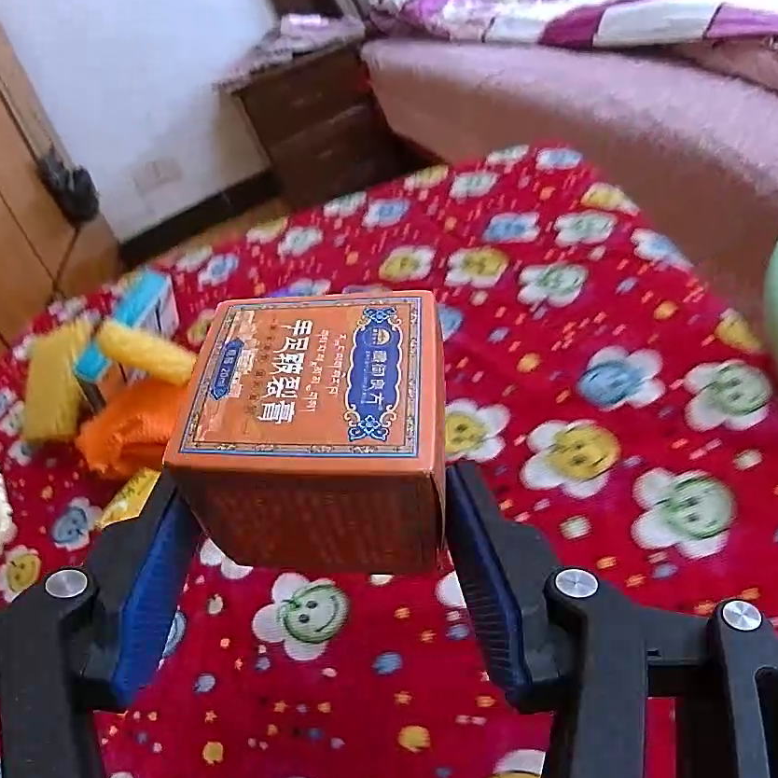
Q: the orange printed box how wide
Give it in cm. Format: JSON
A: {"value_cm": 4.8}
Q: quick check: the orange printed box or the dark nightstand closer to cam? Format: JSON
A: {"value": "orange printed box"}
